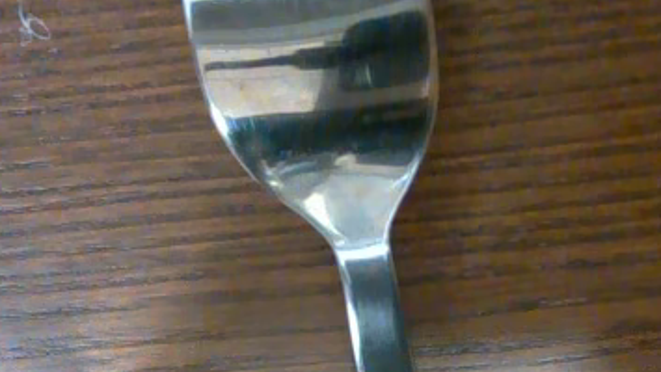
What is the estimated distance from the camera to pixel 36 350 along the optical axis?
9.8 cm

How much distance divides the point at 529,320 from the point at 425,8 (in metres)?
0.05

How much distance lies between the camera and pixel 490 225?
86mm

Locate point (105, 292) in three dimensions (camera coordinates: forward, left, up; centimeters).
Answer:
(9.5, 3.3, -1.6)

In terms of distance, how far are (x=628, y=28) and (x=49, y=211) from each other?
8.6cm

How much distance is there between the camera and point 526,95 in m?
0.08

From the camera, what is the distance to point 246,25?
7.0 centimetres

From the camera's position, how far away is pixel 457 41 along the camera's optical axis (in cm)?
8.2

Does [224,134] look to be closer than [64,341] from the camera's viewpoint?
Yes

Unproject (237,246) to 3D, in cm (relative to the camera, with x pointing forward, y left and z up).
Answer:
(9.1, 1.3, -0.9)

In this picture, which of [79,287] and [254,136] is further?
[79,287]

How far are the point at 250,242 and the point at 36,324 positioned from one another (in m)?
0.04

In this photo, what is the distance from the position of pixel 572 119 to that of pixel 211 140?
2.00 inches

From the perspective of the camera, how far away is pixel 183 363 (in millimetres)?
96

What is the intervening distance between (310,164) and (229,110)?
1.1 centimetres

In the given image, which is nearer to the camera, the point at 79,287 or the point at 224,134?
the point at 224,134

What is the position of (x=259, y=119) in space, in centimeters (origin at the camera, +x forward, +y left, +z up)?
(7.2, 0.8, 0.7)

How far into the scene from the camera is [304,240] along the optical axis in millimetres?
90

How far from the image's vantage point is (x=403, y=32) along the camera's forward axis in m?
0.07

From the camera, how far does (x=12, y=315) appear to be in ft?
0.32
